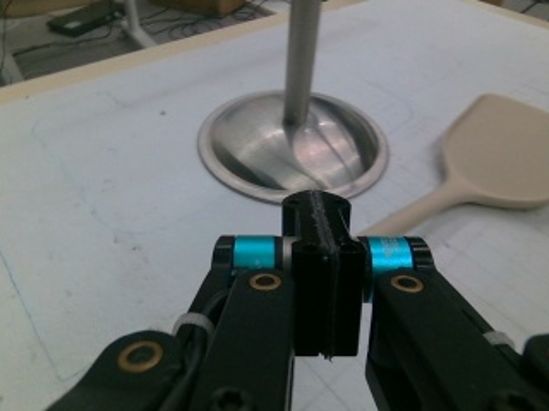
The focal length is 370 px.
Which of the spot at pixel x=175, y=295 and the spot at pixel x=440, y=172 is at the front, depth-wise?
spot at pixel x=175, y=295

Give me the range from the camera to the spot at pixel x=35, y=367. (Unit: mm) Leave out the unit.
167

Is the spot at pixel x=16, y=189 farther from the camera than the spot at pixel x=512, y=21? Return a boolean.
false

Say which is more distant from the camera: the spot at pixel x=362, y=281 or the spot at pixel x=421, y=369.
spot at pixel x=362, y=281

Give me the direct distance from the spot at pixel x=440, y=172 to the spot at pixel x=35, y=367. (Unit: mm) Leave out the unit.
275

